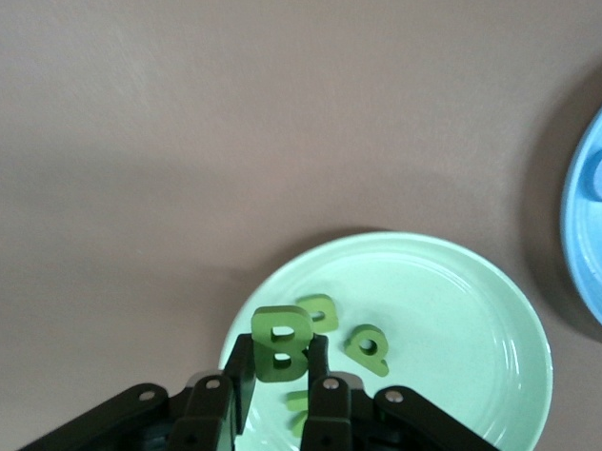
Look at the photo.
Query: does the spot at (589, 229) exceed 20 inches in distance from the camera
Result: no
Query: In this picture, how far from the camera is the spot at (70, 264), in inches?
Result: 9.3 inches
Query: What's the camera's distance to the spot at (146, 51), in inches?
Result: 8.4 inches
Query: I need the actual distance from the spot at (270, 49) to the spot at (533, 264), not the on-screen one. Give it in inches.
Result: 8.2 inches
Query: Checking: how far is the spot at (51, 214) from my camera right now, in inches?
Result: 9.1 inches
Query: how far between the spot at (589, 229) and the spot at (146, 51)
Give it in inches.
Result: 10.9 inches
